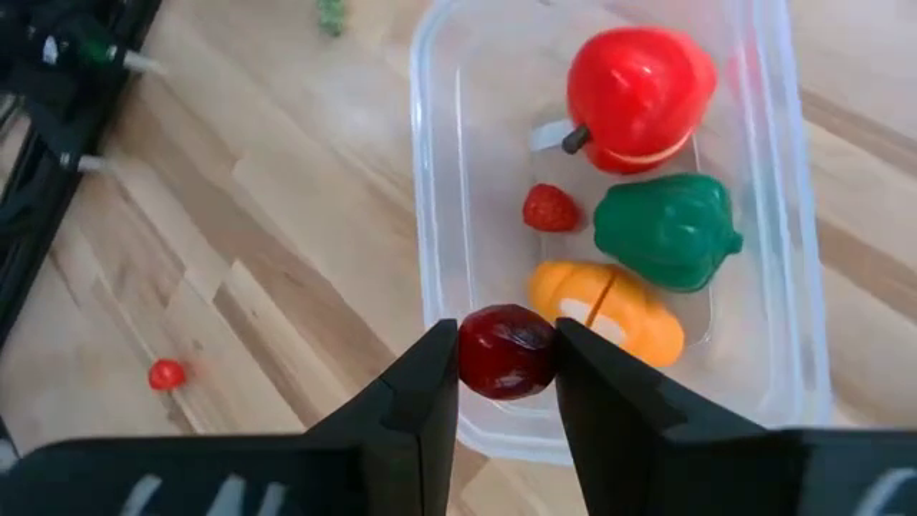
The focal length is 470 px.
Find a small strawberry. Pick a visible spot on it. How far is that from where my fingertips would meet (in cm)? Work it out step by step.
Where the fingertips would meet: at (512, 338), depth ≈ 10.9 cm
Small strawberry: at (552, 211), depth ≈ 22.3 cm
Ahead = object depth − fingertip depth = 22.3 − 10.9 = 11.4 cm
Right of the fingertips ≈ 3.0 cm
Down from the fingertips ≈ -4.1 cm
Straight-line distance = √(ahead² + right² + down²) = √(11.4² + 3.0² + (-4.1)²) = 12.5 cm
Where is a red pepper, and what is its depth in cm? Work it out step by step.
Pixel: (639, 88)
Edges: (566, 91), (712, 91)
Size in pixels = 712 − 566 = 146 px
Real size ≈ 5.7 cm
Distance from the camera = focal length × real size / size in pixels = 470 × 5.7 / 146 = 18.3 cm
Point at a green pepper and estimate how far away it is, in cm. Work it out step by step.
Pixel: (669, 234)
Edges: (599, 250), (732, 222)
Size in pixels = √((732 − 599)² + (250 − 222)²) = 136 px
Real size ≈ 5.2 cm
Distance from the camera = focal length × real size / size in pixels = 470 × 5.2 / 136 = 18.0 cm
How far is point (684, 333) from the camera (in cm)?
21.4
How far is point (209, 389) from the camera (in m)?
0.352
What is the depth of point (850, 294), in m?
0.189
